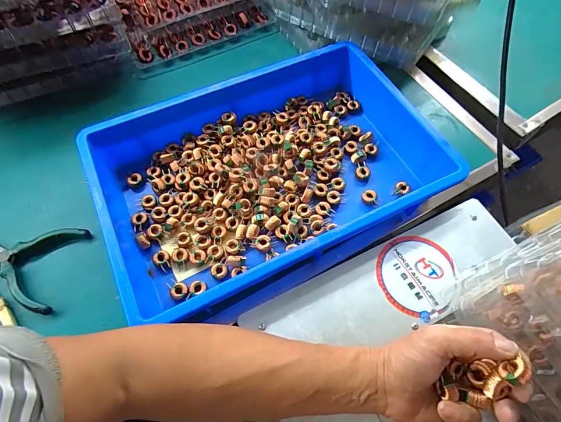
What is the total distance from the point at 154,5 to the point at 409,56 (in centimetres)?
46.9

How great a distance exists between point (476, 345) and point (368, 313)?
123mm

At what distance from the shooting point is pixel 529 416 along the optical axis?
0.333 m

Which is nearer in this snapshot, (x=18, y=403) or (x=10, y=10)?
(x=18, y=403)

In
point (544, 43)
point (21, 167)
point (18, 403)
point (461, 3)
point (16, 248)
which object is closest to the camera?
point (18, 403)

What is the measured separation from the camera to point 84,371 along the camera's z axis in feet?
0.884

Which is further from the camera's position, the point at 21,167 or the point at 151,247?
the point at 21,167

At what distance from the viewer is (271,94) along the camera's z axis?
1.693ft

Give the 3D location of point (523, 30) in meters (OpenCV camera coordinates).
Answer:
(0.543, -0.403, 0.740)

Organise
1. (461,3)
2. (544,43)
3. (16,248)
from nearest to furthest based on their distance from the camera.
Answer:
(16,248) < (461,3) < (544,43)

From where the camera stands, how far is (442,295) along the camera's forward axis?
0.381m

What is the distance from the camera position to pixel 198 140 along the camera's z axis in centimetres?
49.3

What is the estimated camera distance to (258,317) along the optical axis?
369 millimetres

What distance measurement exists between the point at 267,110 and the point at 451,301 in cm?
37.6

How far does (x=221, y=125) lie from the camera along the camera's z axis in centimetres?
50.8

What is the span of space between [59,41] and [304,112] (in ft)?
1.257

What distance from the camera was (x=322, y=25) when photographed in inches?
22.79

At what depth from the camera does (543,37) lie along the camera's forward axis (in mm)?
736

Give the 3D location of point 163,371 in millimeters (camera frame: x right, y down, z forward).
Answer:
(-101, 139, 287)

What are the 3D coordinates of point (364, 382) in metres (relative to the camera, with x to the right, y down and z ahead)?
(0.075, 0.153, 0.296)

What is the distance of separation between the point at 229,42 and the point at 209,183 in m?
0.320

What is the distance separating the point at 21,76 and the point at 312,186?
456mm

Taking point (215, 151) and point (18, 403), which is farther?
point (215, 151)
